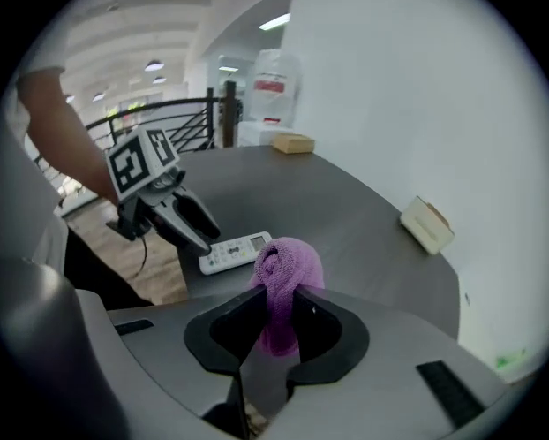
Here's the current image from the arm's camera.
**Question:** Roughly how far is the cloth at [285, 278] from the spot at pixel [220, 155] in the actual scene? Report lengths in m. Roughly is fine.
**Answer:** about 0.59 metres

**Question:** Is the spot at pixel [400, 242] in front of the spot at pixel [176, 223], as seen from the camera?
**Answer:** no

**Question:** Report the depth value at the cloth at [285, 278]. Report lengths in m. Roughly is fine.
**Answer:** about 0.10 metres

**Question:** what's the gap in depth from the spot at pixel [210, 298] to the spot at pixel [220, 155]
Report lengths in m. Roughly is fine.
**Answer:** about 0.35 metres

